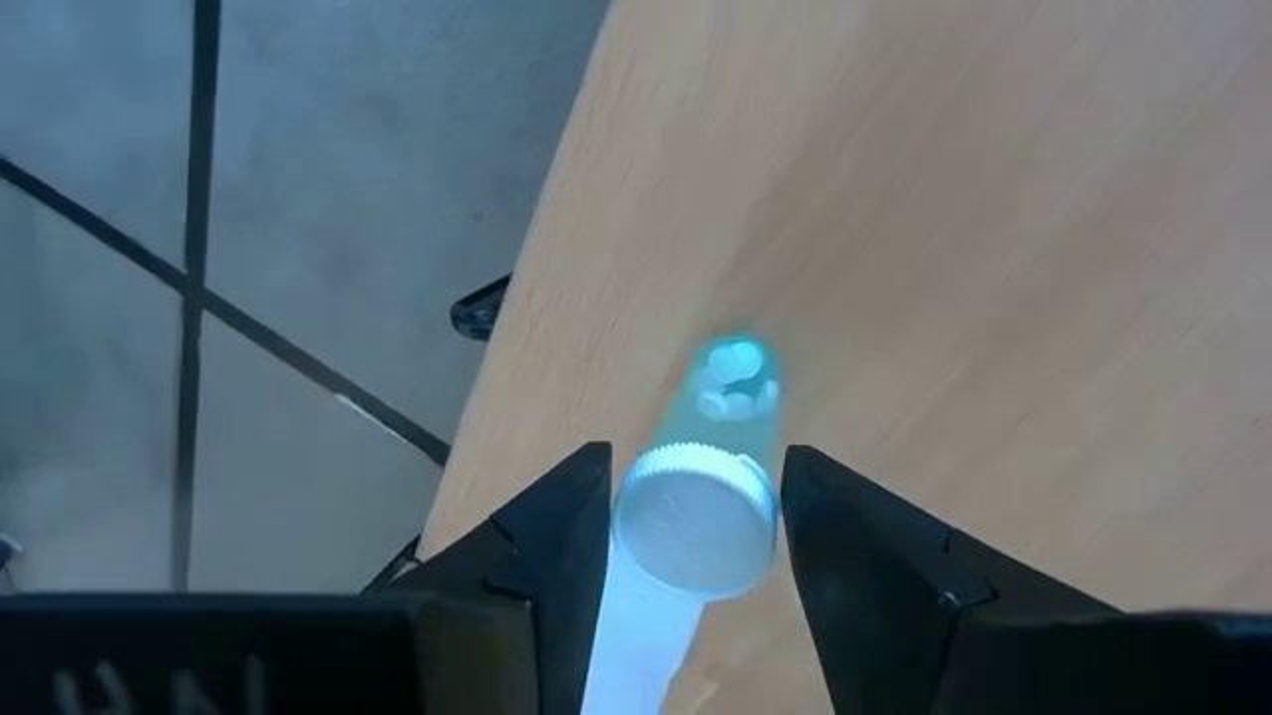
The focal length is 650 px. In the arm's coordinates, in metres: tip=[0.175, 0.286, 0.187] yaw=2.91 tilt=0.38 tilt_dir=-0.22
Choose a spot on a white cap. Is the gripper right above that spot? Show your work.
White cap: pixel (696, 509)
Spot straight below the gripper: (701, 476)
Gap right in the image ≈ 0.003 m
Gap up in the image ≈ 0.001 m
Image right, in the arm's axes = (cos(yaw), sin(yaw)) = (cos(2.91), sin(2.91)) = (-0.973, 0.230)
Image up, in the arm's axes = (-sin(yaw), cos(yaw)) = (-0.230, -0.973)
Move = gap right × image right + gap up × image up = 0.003 × (-0.973, 0.230) + 0.001 × (-0.230, -0.973) = (-0.003, 0.000) m
Target = tip + move = (0.175, 0.286) + (-0.003, 0.000) = (0.172, 0.286) m
Length of the move = √((-0.003)² + 0.000²) = 0.003 m
Lined up (within 0.02 m)? 0.003 < 0.02, so yes
